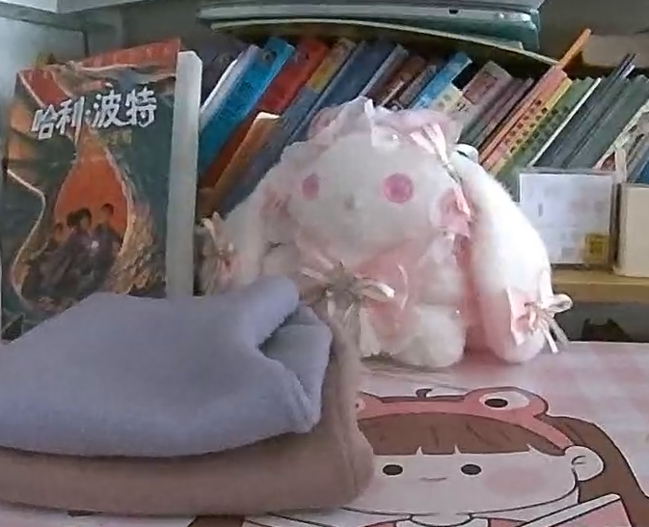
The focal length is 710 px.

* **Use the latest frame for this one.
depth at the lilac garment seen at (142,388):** 11.9 inches
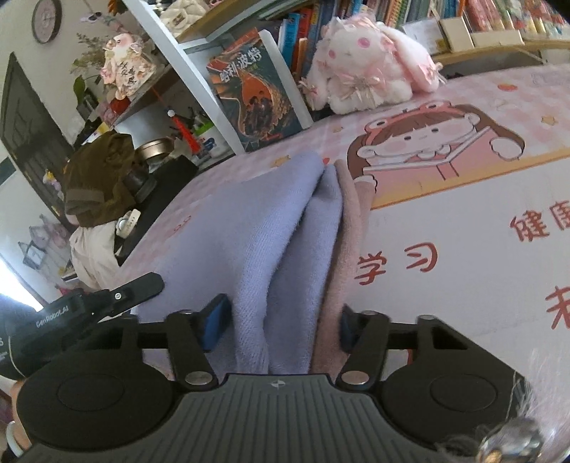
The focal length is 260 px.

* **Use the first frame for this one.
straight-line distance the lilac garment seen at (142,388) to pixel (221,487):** 2.2 inches
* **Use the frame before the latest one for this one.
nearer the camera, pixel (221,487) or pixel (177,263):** pixel (221,487)
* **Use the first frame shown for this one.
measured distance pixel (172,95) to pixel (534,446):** 14.0 inches
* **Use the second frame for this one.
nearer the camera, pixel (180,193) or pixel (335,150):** pixel (335,150)
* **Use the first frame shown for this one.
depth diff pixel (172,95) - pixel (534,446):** 6.8 inches
